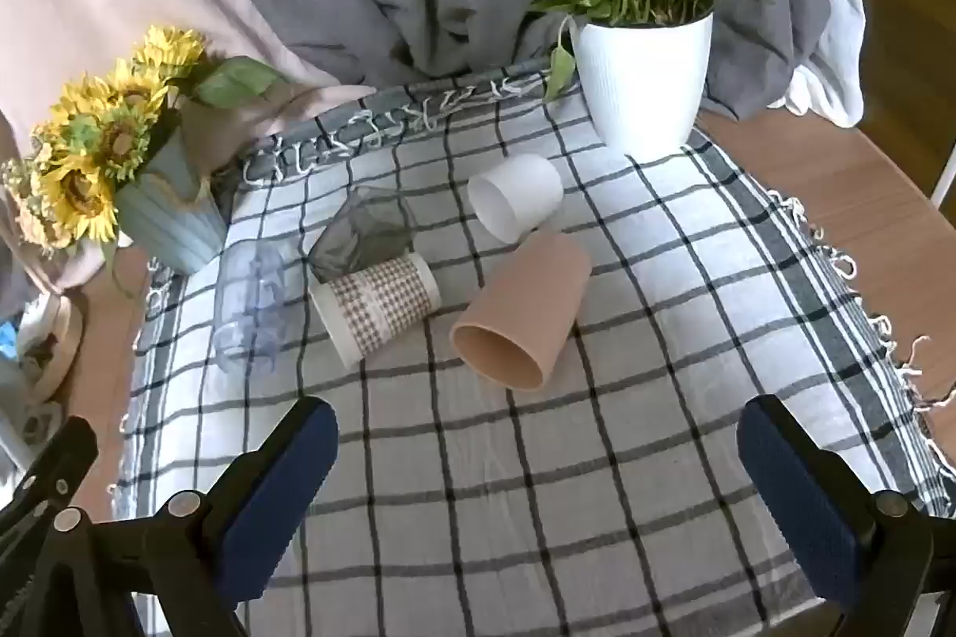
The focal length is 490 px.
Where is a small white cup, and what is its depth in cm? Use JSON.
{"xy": [514, 195], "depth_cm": 39.9}
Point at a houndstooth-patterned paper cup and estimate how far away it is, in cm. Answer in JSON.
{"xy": [376, 302], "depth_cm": 34.8}
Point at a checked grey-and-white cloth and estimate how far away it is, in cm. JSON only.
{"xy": [530, 468], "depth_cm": 30.7}
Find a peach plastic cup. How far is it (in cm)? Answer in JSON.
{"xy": [522, 306], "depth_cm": 31.5}
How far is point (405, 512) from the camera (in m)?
0.296
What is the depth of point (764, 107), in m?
0.510
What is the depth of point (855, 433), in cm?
27.5
